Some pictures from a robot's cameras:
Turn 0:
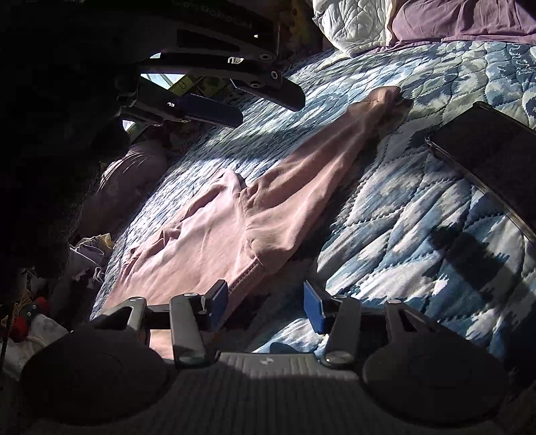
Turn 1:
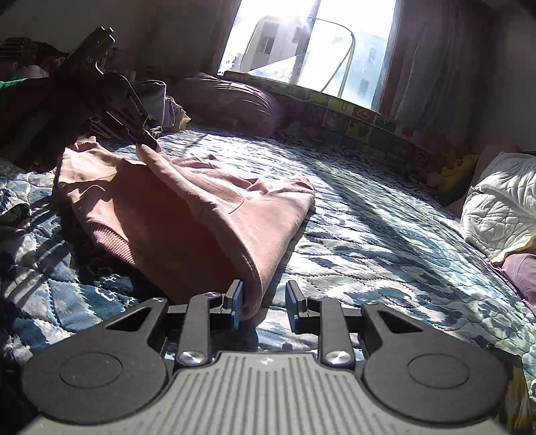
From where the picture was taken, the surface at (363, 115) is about 156.8 cm away.
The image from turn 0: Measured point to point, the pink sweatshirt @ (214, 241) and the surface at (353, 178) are 16.6 cm apart.
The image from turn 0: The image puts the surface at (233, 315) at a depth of 17.8 cm.
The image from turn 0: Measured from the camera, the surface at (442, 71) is 21.3 cm away.
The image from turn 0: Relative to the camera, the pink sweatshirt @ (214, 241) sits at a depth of 28.1 cm.
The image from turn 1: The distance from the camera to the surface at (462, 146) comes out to 137.8 cm.
